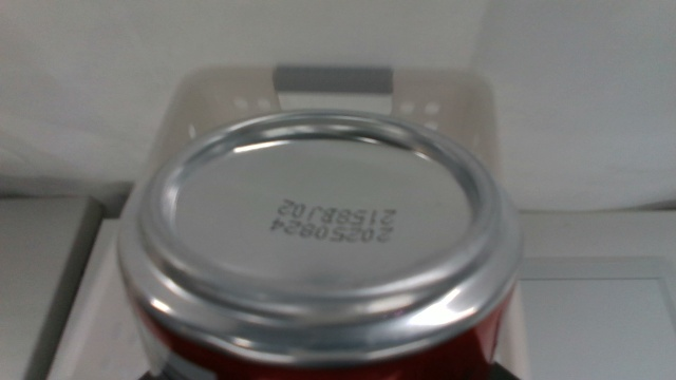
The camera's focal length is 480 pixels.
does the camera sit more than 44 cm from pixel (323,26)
No.
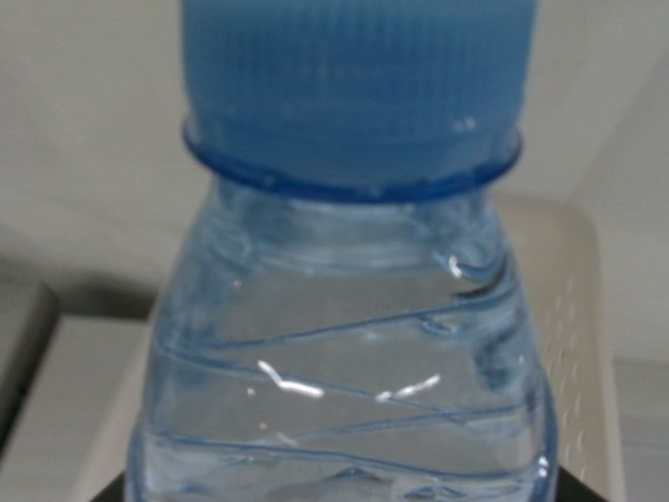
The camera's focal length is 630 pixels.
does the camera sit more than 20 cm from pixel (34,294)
Yes.
